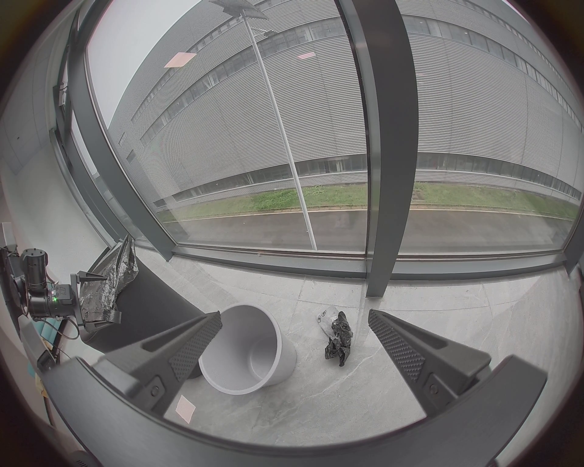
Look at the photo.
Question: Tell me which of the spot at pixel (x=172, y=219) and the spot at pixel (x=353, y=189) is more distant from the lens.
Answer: The spot at pixel (x=172, y=219) is further.

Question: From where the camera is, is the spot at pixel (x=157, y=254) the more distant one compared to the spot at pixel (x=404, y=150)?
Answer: yes

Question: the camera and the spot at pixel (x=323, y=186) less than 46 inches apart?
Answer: yes

